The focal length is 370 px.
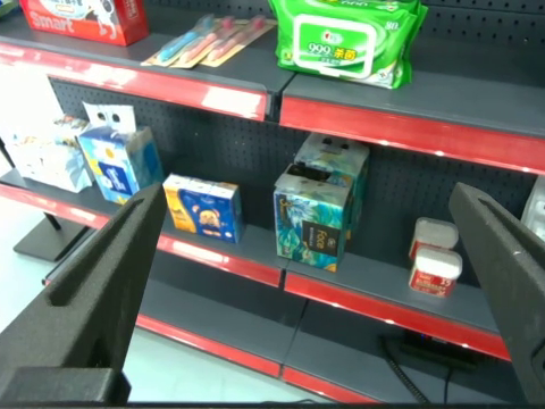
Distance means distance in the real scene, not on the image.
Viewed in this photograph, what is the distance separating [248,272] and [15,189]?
66.0 centimetres

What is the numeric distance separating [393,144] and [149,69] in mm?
377

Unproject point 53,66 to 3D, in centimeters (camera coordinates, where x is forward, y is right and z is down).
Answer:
(63.6, -36.4, -23.0)

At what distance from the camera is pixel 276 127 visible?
2.906ft

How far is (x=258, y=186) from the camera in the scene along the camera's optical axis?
961 mm

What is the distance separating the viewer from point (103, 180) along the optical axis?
87.7 centimetres

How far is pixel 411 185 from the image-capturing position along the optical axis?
33.47 inches

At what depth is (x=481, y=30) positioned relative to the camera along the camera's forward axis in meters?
0.618

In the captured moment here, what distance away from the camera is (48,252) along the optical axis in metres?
1.383

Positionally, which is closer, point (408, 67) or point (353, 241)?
point (408, 67)

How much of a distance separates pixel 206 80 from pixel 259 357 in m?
0.745

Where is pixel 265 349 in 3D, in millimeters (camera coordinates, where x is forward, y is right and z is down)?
(1009, -18, 394)

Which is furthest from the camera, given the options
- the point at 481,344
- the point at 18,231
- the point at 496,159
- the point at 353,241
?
the point at 18,231

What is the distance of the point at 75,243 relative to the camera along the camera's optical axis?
4.729 feet

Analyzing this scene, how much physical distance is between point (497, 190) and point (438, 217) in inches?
5.43

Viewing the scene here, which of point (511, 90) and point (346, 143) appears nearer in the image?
point (511, 90)

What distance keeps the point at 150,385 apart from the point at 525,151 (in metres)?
1.067

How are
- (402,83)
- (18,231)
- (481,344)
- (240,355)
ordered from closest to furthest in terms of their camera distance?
(402,83), (481,344), (240,355), (18,231)

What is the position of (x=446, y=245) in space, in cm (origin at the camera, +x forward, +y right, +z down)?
(73.0, 34.7, 8.3)

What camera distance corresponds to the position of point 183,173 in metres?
1.011

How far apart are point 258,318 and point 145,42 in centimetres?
76.2

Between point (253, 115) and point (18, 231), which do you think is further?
point (18, 231)

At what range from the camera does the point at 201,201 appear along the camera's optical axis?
76.7cm
